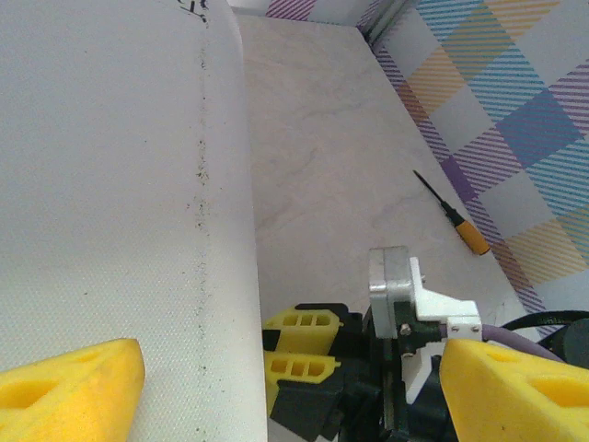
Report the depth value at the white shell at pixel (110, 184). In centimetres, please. 11.3 centimetres
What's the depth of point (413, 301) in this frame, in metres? 0.180 metres
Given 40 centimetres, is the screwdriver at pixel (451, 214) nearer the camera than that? no
